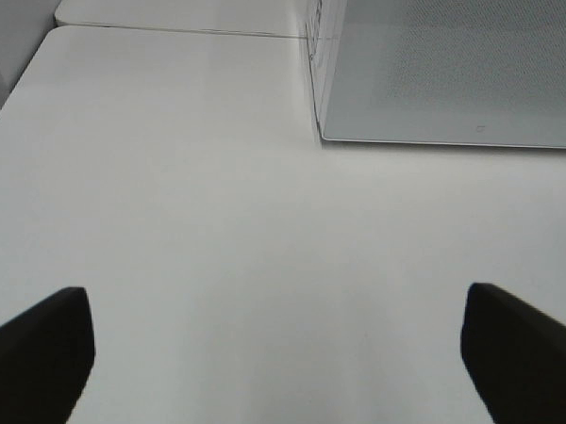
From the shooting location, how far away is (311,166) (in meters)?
0.501

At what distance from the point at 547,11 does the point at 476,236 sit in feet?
0.686

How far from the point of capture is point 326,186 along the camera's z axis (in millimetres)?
484

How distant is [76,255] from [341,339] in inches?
9.29

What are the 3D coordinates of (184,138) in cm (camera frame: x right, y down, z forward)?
(-11.0, -8.3, 51.8)

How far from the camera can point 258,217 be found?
1.478ft

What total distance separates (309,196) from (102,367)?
0.241 meters

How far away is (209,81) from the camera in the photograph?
58.9 cm

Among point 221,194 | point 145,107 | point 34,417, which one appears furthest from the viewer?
point 145,107

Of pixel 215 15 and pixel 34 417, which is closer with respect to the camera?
pixel 34 417

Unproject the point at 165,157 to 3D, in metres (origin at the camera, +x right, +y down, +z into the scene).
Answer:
(-0.126, -0.058, 0.495)

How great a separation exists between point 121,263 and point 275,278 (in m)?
0.134

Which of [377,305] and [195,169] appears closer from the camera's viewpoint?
[377,305]

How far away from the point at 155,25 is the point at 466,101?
0.447 m

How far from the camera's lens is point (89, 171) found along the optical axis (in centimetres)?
47.6

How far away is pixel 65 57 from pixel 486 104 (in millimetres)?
514

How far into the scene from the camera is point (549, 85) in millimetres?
465

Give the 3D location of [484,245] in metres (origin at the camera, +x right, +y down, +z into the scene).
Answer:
(0.190, 0.031, 0.445)

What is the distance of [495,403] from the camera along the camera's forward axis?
109 millimetres

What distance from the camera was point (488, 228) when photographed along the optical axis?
0.458 m

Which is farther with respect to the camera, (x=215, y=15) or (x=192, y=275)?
(x=215, y=15)

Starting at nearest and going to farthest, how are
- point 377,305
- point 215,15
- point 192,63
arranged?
point 377,305, point 192,63, point 215,15

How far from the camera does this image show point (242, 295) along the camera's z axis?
39.3cm
